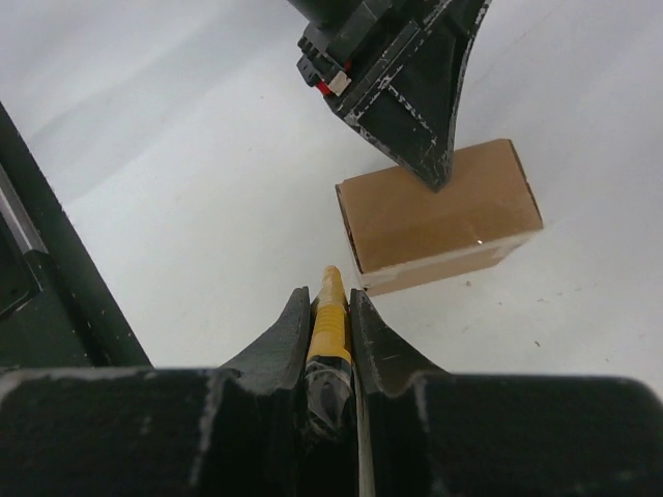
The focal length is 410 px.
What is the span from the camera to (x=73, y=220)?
1.236ft

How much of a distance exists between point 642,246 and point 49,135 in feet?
1.810

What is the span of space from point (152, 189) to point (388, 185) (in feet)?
0.794

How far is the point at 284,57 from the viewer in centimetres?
39.9

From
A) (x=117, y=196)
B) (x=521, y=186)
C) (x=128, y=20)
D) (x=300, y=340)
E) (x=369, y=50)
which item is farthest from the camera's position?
(x=128, y=20)

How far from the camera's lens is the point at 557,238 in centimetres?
32.7

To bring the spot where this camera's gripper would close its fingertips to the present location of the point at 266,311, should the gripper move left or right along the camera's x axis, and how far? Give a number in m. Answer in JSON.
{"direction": "left", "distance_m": 0.057}

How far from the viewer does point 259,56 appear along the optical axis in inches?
15.81

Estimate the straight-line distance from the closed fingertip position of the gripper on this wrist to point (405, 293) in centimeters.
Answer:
18.9

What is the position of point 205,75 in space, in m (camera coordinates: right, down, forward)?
(-0.131, -0.176, 0.402)

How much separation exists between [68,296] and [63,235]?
2.36 inches

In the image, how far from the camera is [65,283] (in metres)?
0.366

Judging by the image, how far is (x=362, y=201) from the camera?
0.244 meters

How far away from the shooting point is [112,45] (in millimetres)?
424

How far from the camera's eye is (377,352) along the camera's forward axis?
8.6 cm

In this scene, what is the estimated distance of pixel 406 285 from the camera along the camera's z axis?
0.310 metres

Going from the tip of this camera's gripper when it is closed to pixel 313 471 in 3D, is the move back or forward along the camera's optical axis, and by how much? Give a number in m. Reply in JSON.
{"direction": "back", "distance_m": 0.071}

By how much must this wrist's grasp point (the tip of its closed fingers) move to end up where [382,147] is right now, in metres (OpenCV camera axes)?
(0.025, -0.069, 0.055)

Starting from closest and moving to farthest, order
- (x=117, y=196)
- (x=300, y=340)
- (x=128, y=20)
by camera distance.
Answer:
(x=300, y=340), (x=117, y=196), (x=128, y=20)

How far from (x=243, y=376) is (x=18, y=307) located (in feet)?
1.285

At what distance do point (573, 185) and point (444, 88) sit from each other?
0.206m

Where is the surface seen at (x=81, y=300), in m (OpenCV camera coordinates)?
(-0.228, 0.044, 0.359)

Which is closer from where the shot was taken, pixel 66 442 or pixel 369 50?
pixel 66 442

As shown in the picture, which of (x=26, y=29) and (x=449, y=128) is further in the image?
(x=26, y=29)

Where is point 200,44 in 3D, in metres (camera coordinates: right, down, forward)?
(-0.139, -0.213, 0.412)

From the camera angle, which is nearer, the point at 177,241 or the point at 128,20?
the point at 177,241

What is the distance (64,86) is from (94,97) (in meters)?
0.040
